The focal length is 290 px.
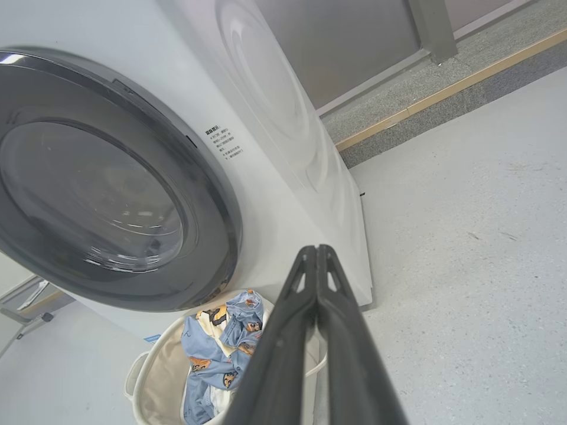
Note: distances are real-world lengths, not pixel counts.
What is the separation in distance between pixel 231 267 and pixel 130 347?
924 mm

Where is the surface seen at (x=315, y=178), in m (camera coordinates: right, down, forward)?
(0.064, -0.067, 0.573)

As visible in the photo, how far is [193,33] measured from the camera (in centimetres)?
36.9

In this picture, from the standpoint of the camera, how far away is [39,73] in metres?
0.357

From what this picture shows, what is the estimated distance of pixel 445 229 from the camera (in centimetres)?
66.4

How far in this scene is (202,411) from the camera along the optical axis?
514mm

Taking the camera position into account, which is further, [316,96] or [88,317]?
[88,317]

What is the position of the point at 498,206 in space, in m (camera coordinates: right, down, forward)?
(0.499, -0.013, 0.620)

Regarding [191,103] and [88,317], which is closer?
[191,103]

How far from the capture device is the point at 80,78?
1.164ft

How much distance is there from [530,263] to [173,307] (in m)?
0.696

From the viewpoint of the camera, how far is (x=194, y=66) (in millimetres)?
359

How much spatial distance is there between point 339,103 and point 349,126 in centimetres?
21.2

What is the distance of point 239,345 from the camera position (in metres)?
0.499

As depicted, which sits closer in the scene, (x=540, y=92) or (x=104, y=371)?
(x=540, y=92)

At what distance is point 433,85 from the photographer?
98.2 centimetres

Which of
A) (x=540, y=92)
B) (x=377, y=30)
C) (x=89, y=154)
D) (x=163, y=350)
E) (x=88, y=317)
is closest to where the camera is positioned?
(x=89, y=154)

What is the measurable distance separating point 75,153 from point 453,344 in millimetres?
698

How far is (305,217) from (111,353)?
1.167 m

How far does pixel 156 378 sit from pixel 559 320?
28.94 inches

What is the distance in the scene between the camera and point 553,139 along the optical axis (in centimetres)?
65.8

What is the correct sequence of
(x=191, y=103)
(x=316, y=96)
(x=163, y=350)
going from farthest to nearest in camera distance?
(x=316, y=96) > (x=163, y=350) > (x=191, y=103)

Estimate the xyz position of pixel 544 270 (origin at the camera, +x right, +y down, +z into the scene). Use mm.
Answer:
(474, 107, 470)
